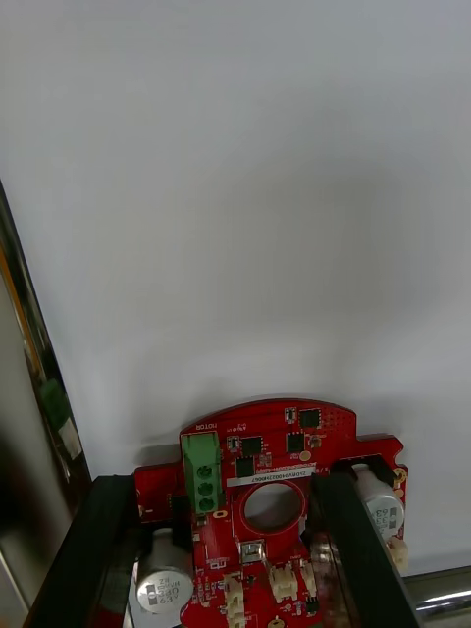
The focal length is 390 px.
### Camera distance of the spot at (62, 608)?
66 mm

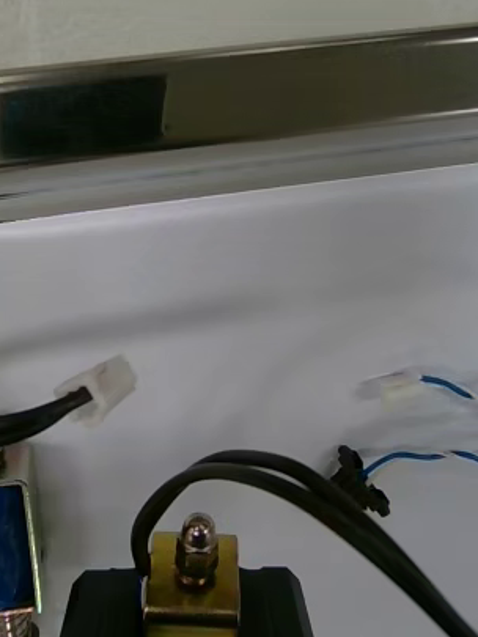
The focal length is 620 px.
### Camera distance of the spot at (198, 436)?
126 mm

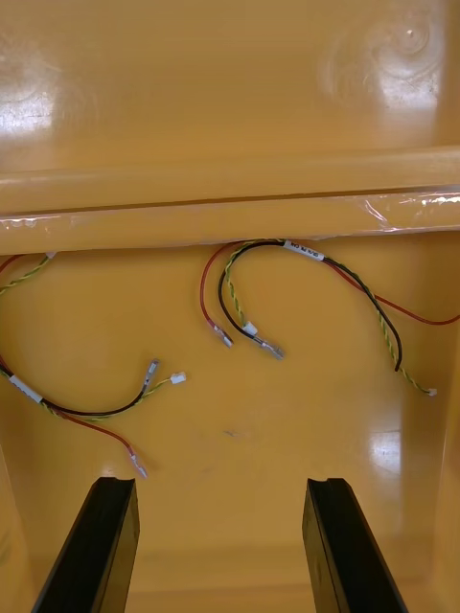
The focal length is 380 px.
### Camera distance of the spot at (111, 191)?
147 mm

